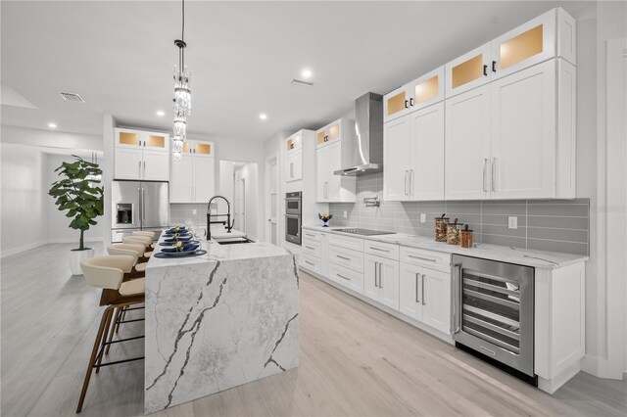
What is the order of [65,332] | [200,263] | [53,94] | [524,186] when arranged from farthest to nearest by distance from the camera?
[53,94] → [65,332] → [524,186] → [200,263]

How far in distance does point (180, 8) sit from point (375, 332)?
3364 millimetres

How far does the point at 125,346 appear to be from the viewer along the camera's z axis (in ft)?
8.29

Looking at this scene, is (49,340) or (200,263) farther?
(49,340)

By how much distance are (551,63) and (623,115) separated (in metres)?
0.62

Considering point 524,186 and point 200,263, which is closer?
point 200,263

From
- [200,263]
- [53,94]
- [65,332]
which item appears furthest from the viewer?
[53,94]

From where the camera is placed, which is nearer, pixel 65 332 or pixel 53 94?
pixel 65 332

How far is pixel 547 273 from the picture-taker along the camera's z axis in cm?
190

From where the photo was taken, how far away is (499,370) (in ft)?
7.22

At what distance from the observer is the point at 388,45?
2.90 metres

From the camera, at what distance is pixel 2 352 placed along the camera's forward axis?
239cm

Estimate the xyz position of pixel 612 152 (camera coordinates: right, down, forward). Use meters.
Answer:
(2.15, -0.40, 2.07)

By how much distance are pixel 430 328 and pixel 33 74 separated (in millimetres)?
5445

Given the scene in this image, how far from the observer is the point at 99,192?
5309 mm

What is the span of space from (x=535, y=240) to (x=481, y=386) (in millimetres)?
1328

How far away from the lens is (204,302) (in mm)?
1878

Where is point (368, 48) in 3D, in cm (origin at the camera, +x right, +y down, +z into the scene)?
(57, -164, 295)

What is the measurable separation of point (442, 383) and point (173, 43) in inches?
148

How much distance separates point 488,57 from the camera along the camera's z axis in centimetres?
250

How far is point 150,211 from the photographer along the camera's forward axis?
545 centimetres

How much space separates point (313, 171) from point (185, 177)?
2.82 meters

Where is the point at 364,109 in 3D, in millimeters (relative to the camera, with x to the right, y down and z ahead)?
(737, -1426, 4141)
